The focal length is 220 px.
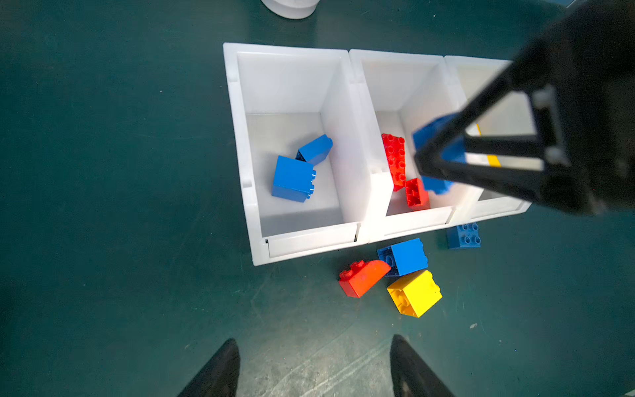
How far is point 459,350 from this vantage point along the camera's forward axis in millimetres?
265

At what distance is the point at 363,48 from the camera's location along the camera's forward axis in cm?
33.6

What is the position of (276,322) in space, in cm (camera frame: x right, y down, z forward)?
(-3.8, 10.6, 22.5)

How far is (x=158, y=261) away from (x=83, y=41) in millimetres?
243

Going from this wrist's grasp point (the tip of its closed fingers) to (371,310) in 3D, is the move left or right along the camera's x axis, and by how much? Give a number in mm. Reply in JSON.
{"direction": "right", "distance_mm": 65}

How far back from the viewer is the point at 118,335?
0.636ft

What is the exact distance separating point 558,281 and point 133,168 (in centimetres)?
56.7

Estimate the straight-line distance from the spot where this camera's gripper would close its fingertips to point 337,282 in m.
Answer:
0.158

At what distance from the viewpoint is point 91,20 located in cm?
25.0

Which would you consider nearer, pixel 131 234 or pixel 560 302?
pixel 131 234

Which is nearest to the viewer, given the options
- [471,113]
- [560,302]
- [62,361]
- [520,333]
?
[471,113]

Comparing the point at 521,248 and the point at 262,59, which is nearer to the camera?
the point at 262,59

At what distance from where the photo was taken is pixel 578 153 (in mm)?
69

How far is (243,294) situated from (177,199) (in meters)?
0.112

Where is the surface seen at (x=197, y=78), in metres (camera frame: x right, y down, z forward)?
(-0.137, -0.145, 0.262)

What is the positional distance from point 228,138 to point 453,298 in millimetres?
327

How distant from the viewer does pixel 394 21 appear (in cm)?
36.4

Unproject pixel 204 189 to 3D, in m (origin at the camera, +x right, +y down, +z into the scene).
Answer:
(-0.116, -0.021, 0.236)

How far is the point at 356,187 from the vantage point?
227 millimetres

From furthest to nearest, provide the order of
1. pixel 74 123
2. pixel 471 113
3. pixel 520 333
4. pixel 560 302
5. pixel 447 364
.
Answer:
pixel 560 302, pixel 520 333, pixel 447 364, pixel 74 123, pixel 471 113

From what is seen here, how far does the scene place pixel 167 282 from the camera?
21.0 cm

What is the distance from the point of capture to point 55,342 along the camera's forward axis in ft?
0.602

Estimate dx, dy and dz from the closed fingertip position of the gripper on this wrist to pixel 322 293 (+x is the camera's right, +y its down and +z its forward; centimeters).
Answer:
(1.0, 3.3, 14.7)

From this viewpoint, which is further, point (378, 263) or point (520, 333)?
point (520, 333)

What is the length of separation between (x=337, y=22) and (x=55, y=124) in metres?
0.362

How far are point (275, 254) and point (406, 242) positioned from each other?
144mm

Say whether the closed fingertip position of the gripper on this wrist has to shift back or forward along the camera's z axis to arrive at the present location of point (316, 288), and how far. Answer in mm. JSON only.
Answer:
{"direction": "forward", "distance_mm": 147}
